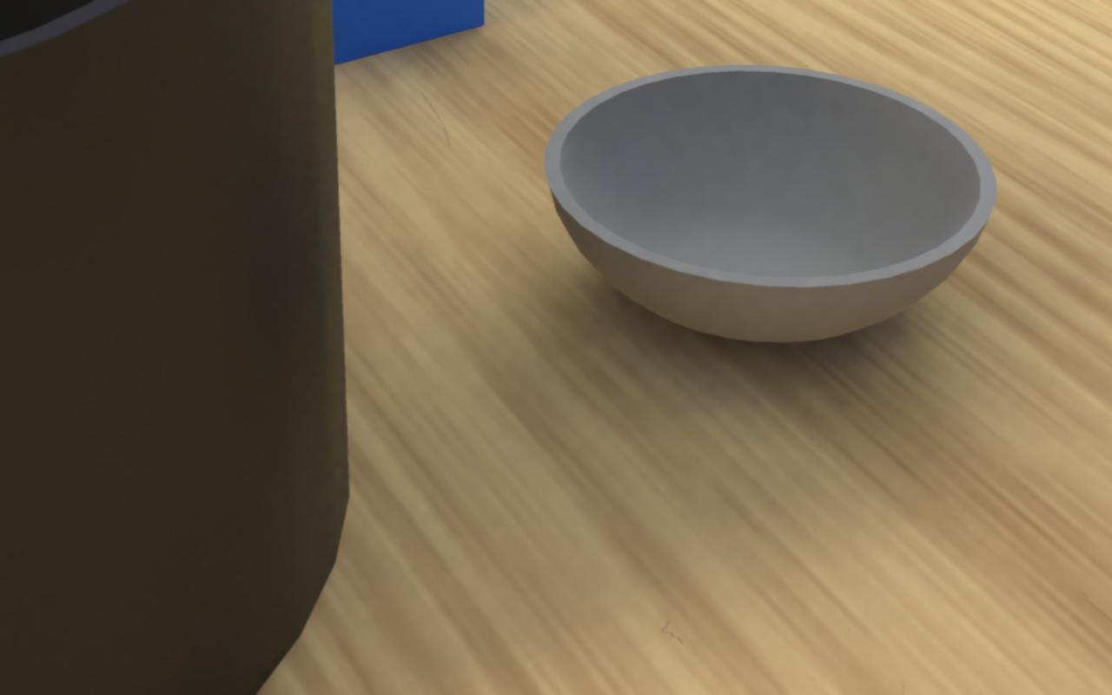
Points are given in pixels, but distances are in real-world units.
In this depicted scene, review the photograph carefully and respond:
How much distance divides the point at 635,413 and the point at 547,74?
138 millimetres

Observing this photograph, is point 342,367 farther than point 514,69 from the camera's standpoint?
No

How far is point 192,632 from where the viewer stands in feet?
0.777

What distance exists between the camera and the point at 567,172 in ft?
1.130

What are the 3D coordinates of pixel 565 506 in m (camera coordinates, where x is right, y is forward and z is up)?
(0.002, 0.295, -0.027)

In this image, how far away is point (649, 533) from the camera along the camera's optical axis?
0.950ft

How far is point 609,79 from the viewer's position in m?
0.426

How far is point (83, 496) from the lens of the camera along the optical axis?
0.208 m

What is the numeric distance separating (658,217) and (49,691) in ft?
0.595

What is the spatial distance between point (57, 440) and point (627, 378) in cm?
14.3

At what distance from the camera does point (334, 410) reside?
0.271 meters

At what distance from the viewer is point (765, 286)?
30.2 centimetres

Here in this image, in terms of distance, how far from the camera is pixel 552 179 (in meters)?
0.331

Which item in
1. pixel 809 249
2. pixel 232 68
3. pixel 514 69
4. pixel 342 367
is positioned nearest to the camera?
pixel 232 68

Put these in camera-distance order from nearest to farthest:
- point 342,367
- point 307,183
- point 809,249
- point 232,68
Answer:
1. point 232,68
2. point 307,183
3. point 342,367
4. point 809,249

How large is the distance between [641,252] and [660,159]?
0.206 ft

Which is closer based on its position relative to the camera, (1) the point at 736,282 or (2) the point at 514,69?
(1) the point at 736,282

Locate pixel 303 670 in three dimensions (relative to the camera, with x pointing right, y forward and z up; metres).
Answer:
(-0.038, 0.263, -0.049)

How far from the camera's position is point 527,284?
0.351 m

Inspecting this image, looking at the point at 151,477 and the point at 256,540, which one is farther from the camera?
the point at 256,540

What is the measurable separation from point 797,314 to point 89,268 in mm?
148

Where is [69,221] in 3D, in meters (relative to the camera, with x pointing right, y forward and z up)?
(-0.053, 0.188, 0.014)

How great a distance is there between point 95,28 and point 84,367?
0.132 ft
